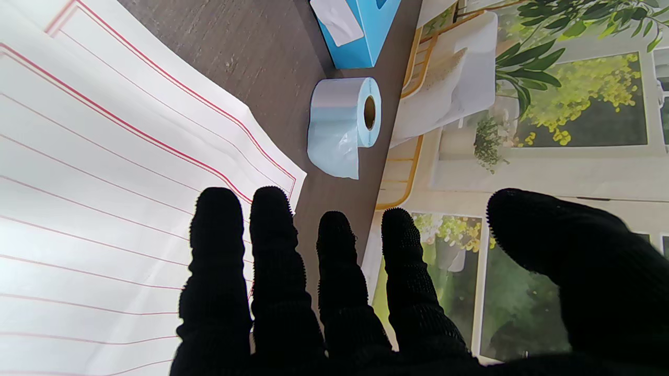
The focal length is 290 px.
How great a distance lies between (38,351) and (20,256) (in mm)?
51

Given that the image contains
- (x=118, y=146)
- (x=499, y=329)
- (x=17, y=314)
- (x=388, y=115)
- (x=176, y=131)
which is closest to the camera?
(x=17, y=314)

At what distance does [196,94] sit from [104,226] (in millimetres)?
106

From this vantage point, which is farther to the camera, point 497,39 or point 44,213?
point 497,39

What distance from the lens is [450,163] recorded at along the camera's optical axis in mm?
545

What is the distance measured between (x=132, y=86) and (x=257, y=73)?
117mm

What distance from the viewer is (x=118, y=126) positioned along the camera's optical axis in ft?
0.545

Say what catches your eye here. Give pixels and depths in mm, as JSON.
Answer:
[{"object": "white label", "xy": [338, 20], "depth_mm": 340}]

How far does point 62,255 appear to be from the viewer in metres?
0.148

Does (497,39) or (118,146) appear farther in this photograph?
(497,39)

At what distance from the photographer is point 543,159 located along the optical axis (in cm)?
47.4

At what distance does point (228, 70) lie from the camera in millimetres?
239

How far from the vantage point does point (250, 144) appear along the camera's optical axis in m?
0.258

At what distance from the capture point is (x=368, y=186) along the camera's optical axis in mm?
565

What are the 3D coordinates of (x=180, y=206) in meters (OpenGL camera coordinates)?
(-0.116, -0.015, -0.206)

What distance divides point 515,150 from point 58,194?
0.575 m

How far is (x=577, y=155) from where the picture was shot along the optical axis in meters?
0.453

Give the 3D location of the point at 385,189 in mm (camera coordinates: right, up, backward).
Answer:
(93, -8, -594)
